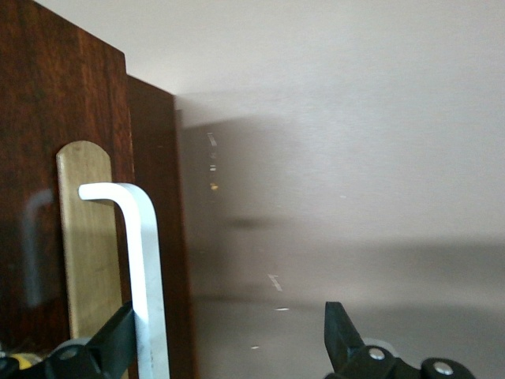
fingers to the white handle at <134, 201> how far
Around 7.9 cm, I'd say.
